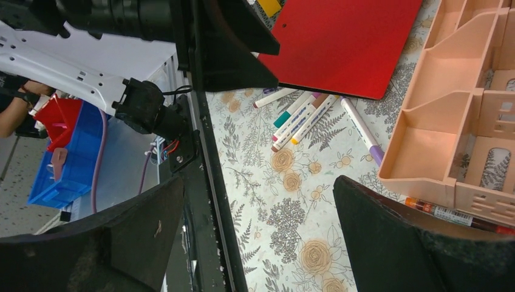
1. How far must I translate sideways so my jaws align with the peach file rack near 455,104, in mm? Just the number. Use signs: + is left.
-179
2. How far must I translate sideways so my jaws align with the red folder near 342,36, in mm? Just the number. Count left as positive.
-126
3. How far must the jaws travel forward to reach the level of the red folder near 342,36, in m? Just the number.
0.306
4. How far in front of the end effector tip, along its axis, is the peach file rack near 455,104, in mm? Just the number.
102
